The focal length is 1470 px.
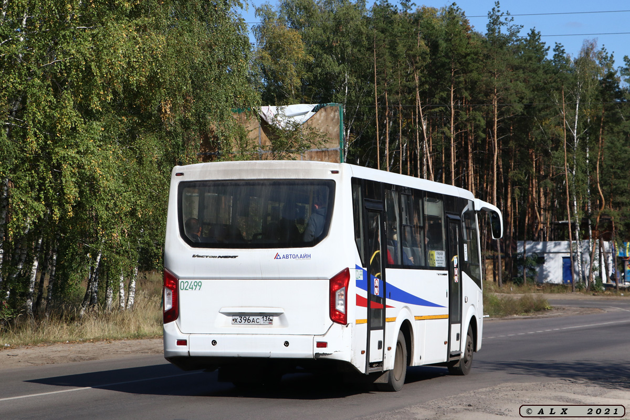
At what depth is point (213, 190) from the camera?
1925 cm

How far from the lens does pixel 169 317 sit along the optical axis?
18.7 m

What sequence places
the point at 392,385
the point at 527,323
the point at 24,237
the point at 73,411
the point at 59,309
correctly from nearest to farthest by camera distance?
the point at 73,411
the point at 392,385
the point at 24,237
the point at 59,309
the point at 527,323

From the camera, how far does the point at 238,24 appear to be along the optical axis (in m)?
53.4

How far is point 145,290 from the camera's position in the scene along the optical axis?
62.2m

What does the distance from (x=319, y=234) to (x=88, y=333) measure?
72.5 feet

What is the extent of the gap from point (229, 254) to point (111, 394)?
120 inches

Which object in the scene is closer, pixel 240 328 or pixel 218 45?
pixel 240 328

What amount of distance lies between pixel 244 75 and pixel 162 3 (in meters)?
7.89

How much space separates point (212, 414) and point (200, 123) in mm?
34025

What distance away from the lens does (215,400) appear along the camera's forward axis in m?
18.9

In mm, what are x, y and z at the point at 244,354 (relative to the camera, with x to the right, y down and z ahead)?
(-866, 1768, 18016)

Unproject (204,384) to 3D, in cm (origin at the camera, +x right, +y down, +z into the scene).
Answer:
(-171, 270, 2269)

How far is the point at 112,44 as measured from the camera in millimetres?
32875

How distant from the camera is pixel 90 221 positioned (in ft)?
120

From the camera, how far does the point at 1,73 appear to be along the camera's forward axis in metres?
31.2

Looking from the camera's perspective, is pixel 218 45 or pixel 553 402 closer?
pixel 553 402

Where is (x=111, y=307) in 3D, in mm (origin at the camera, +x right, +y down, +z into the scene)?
(-6700, 3216, 48250)

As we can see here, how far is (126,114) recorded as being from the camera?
140 feet

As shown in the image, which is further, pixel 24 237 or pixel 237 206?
pixel 24 237

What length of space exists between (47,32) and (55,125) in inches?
84.7

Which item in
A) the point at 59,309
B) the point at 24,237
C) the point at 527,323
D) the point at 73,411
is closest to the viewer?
the point at 73,411

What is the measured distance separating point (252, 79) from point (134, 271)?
901 inches
